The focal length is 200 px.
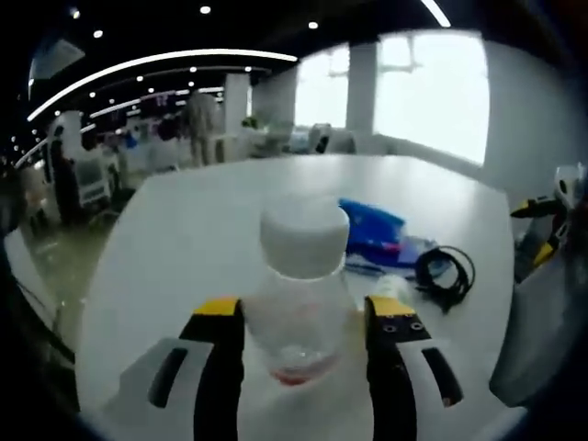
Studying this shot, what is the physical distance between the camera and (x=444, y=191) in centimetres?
75.4

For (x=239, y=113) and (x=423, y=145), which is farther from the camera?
(x=239, y=113)

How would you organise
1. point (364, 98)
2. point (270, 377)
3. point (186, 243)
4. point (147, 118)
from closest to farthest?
1. point (270, 377)
2. point (186, 243)
3. point (147, 118)
4. point (364, 98)

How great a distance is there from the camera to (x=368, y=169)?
0.963 metres

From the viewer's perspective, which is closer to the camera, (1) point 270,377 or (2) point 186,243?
(1) point 270,377

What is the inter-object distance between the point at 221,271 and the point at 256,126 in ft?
12.078

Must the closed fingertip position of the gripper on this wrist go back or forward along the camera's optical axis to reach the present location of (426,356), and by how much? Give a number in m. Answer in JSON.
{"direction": "back", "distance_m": 0.078}

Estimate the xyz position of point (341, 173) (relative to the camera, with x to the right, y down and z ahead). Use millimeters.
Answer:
(176, -195, 844)

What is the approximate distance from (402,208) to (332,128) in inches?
108.60

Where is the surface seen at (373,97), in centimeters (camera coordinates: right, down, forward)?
(113.7, -188.6, 252.6)

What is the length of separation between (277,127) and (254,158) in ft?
2.700

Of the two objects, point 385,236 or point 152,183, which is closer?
point 385,236

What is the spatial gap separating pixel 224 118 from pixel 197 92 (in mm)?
3267

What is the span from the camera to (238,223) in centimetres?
40.1

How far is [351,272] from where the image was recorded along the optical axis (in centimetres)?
28.6

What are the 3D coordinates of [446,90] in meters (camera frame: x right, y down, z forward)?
(1.813, -1.587, 1.542)

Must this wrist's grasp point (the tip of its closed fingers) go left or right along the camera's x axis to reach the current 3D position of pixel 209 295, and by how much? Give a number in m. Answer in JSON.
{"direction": "left", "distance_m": 0.120}

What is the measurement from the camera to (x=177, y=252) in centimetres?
29.4

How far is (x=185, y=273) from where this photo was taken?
0.253m

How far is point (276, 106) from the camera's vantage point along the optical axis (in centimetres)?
492.3

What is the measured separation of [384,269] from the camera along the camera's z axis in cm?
28.5

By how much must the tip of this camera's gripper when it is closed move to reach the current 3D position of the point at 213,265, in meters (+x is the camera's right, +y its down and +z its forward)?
(-0.136, 0.027, 0.153)

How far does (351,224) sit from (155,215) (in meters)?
0.476

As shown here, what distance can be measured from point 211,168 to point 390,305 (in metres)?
0.945

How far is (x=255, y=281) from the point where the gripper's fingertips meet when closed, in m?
0.154

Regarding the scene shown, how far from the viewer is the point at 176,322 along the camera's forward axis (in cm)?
17.4

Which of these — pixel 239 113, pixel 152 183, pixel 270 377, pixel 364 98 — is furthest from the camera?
pixel 239 113
